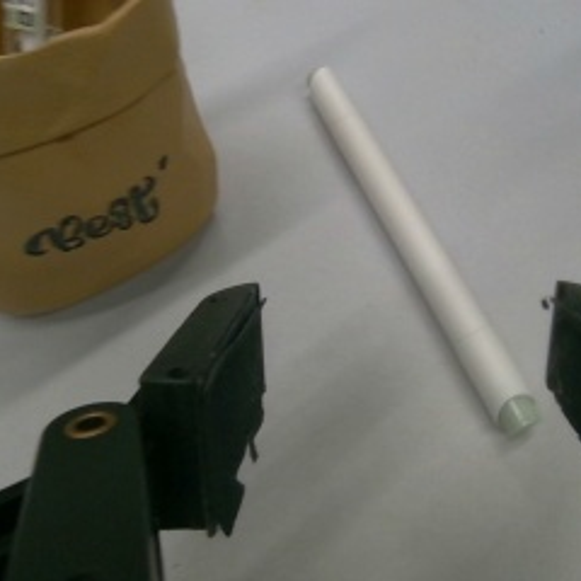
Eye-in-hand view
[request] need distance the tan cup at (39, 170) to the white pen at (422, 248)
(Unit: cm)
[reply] Around 10.1 centimetres, point to point.
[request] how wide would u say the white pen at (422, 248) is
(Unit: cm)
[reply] About 1.2 centimetres, judging by the image.
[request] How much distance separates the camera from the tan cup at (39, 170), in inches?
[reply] The camera is 4.3 inches from the tan cup at (39, 170).
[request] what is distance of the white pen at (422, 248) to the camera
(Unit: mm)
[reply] Estimated at 160 millimetres.
